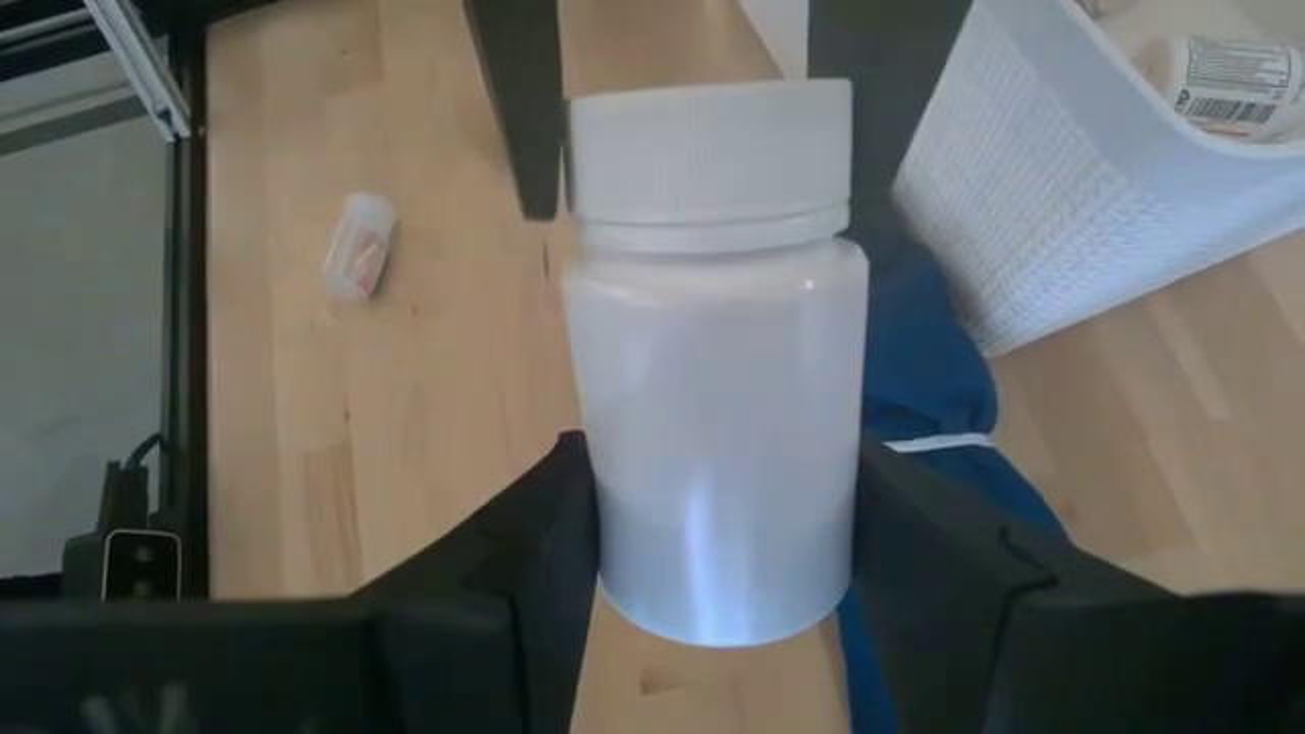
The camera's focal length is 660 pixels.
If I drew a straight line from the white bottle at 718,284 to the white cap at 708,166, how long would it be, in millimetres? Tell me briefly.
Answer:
Roughly 13 mm in a straight line.
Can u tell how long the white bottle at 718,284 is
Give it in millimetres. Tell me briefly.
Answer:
It measures roughly 72 mm.
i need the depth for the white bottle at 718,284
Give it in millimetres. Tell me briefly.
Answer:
Its depth is about 74 mm.
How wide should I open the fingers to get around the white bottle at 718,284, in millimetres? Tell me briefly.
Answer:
That'd be about 37 mm.
